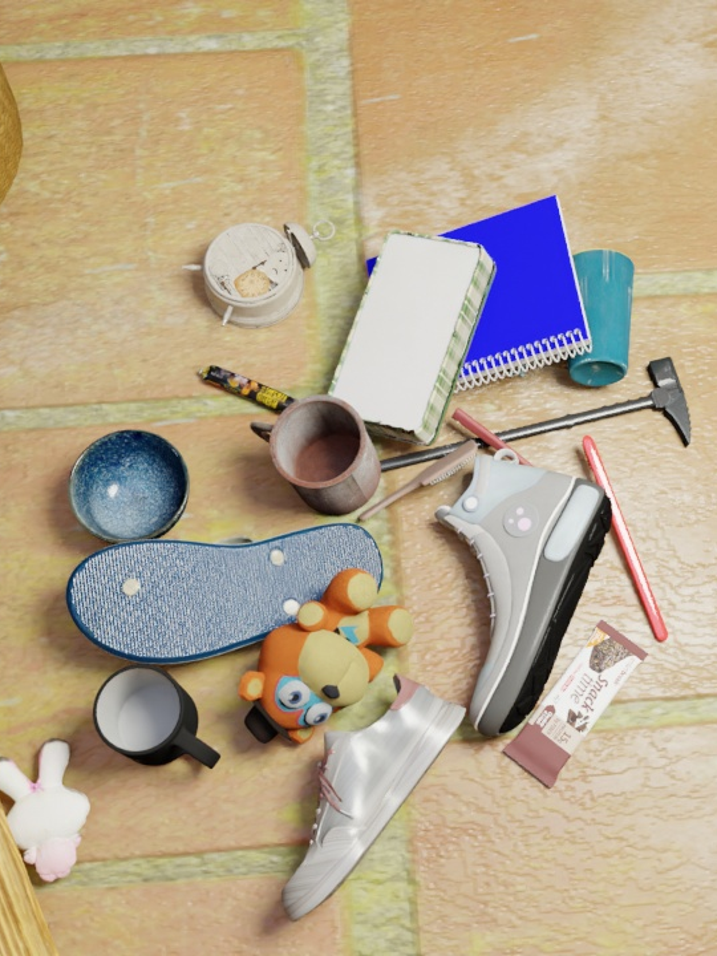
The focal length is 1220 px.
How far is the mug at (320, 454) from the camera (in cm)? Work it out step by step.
Opposite edges: (300, 399), (351, 512)
Physical size ≈ 11.8 cm
Size in the image = √((351 - 300)² + (512 - 399)²) = 124 px
Distance = focal length × physical size / size in the image = 1220 × 11.8 / 124 = 116.1 cm
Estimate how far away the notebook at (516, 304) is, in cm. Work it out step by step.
Opposite edges: (485, 218), (525, 374)
Physical size ≈ 16.1 cm
Size in the image = √((525 - 485)² + (374 - 218)²) = 161 px
Distance = focal length × physical size / size in the image = 1220 × 16.1 / 161 = 122.0 cm
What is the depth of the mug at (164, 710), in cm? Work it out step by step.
Opposite edges: (103, 682), (216, 764)
Physical size ≈ 12.4 cm
Size in the image = √((216 - 103)² + (764 - 682)²) = 140 px
Distance = focal length × physical size / size in the image = 1220 × 12.4 / 140 = 108.1 cm
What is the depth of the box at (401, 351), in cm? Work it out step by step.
Opposite edges: (443, 237), (374, 434)
Physical size ≈ 20.7 cm
Size in the image = √((443 - 374)² + (434 - 237)²) = 209 px
Distance = focal length × physical size / size in the image = 1220 × 20.7 / 209 = 120.8 cm
